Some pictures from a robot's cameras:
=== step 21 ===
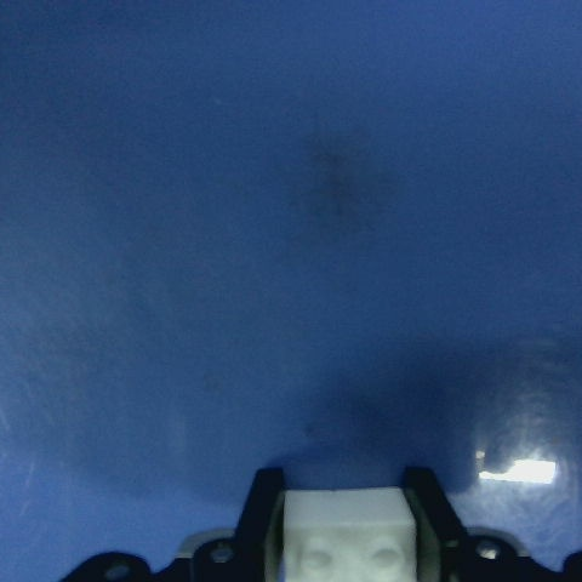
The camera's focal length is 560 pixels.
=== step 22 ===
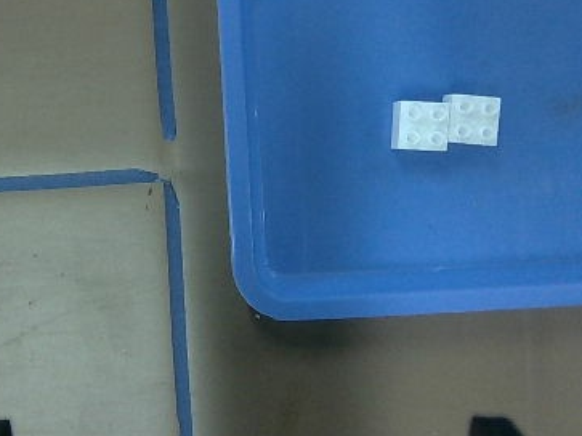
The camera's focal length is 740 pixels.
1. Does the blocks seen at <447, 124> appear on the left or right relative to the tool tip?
right
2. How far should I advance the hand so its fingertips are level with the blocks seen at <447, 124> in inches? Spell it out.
thirteen inches
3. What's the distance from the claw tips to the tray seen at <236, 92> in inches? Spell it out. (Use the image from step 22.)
thirteen inches
